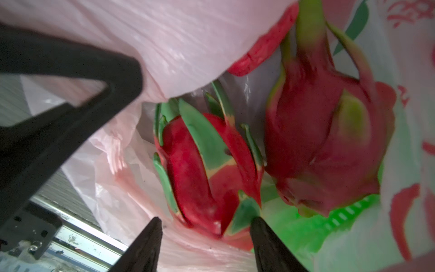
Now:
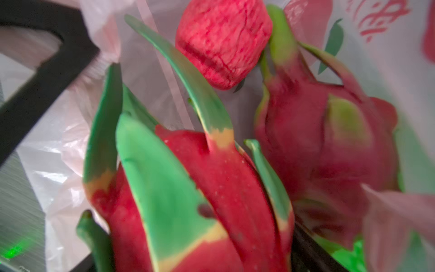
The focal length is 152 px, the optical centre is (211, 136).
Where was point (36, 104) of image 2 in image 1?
moved
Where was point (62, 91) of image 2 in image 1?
moved
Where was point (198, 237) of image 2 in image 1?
moved
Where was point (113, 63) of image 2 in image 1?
moved
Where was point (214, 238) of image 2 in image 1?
moved
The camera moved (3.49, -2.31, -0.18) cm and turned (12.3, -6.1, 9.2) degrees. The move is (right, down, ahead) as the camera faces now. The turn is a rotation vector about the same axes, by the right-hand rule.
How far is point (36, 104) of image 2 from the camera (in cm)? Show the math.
Match in image 1: it moved, so can't triangulate
Estimated depth: about 5.7 cm
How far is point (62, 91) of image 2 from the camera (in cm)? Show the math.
Match in image 1: it moved, so can't triangulate
Estimated depth: about 6.1 cm
